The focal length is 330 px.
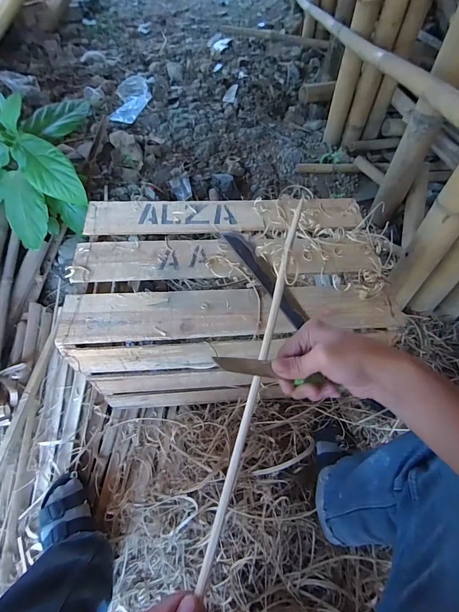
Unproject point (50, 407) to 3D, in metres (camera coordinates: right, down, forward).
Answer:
(-0.444, 0.252, 0.811)

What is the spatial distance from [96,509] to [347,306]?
670 millimetres

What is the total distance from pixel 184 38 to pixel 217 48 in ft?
0.78

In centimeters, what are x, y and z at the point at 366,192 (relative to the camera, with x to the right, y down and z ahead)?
(55.2, -45.8, 131.4)

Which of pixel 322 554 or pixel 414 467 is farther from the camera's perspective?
pixel 322 554

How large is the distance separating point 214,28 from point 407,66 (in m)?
1.96

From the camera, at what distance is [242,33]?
2.10 meters

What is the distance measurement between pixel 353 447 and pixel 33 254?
1.05 meters

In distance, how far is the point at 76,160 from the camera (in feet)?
4.35

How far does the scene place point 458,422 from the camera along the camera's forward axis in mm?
299

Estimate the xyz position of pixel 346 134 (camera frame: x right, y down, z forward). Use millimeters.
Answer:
(515, -752, 1433)

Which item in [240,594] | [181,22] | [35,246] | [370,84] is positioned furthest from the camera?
[181,22]

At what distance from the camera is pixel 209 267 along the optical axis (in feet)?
2.00

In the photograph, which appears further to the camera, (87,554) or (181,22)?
(181,22)

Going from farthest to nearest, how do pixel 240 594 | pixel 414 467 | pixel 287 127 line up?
pixel 287 127, pixel 240 594, pixel 414 467

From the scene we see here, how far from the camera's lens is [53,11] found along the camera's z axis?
1.89 meters

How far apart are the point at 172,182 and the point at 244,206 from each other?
0.73 metres

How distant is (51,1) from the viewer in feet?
6.20

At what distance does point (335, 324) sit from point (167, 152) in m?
1.23

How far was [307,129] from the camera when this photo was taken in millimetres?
1560

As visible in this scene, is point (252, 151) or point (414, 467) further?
point (252, 151)

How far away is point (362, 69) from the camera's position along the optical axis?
125.7 centimetres

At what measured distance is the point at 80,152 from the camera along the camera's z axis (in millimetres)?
1444
